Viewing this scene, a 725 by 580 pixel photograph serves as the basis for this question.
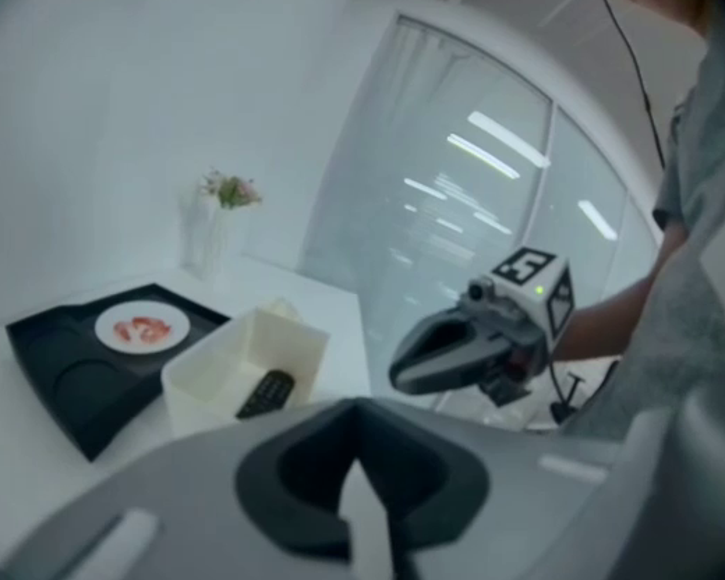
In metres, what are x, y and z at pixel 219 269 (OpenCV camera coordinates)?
(-0.403, -0.059, 0.522)

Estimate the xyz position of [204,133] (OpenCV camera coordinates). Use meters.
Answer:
(-0.435, -0.445, 0.420)

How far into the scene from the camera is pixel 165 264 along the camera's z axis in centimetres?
46.6

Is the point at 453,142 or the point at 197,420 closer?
the point at 197,420

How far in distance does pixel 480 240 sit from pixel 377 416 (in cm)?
118.9

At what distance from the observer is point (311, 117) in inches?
32.61

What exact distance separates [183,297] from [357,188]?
84.4cm

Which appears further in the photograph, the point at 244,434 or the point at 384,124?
the point at 384,124

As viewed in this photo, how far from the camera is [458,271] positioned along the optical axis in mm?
1068

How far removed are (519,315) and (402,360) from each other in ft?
0.37

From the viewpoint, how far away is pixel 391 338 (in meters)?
1.11

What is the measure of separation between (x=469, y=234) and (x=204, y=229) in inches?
46.49

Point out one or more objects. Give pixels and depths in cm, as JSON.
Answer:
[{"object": "container", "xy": [268, 343], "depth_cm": 29.5}, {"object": "remote control", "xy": [265, 393], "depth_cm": 23.9}]

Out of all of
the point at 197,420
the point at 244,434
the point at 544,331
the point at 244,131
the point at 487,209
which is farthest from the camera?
the point at 487,209

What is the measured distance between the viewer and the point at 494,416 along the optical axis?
1.38 metres

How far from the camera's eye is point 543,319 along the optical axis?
149 mm

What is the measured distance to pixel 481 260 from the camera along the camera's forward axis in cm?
106.9

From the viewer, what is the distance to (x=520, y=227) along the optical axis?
3.451 feet
